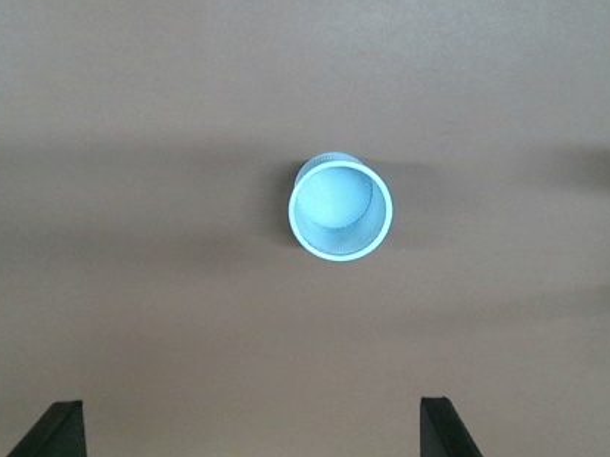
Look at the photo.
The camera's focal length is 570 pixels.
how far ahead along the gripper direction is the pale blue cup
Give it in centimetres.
42.4 centimetres
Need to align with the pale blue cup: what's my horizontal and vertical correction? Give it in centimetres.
6.6 centimetres to the right, 0.9 centimetres up
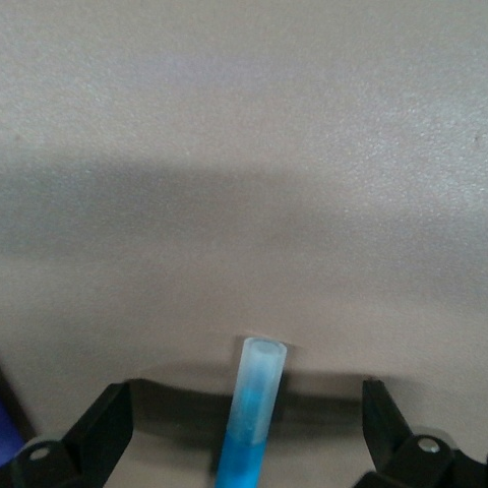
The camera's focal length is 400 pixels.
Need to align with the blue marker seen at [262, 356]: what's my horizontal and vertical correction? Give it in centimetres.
0.7 centimetres to the right, 2.3 centimetres up
